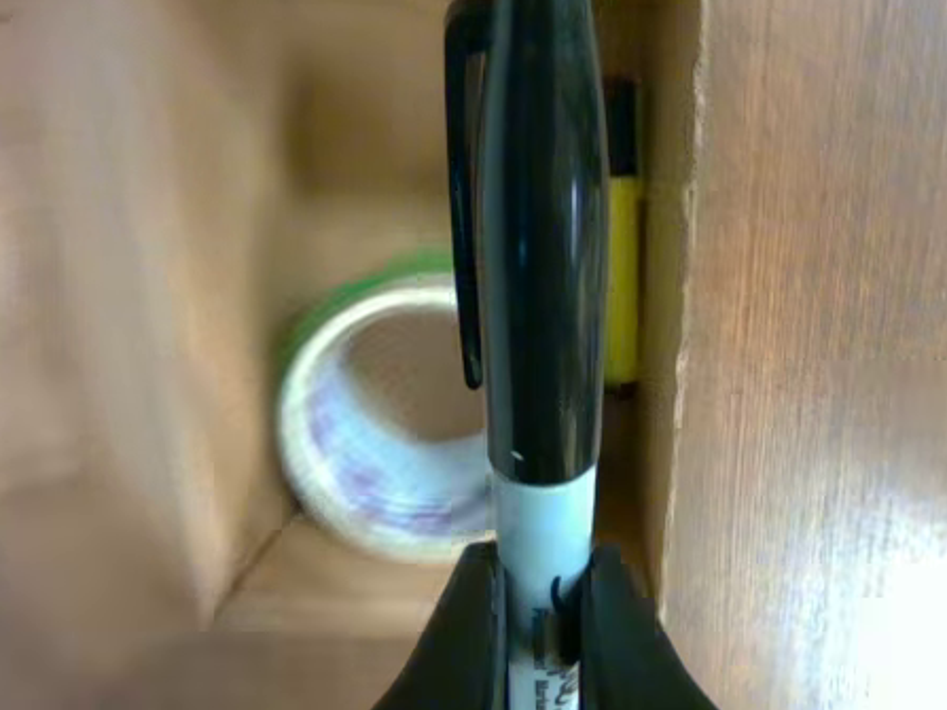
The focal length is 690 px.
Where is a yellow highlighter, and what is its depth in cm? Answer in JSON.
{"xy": [621, 92], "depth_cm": 24.1}
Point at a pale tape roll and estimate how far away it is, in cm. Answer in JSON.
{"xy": [390, 482], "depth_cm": 25.5}
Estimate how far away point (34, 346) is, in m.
0.268
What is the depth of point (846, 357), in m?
0.281
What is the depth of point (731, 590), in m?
0.313
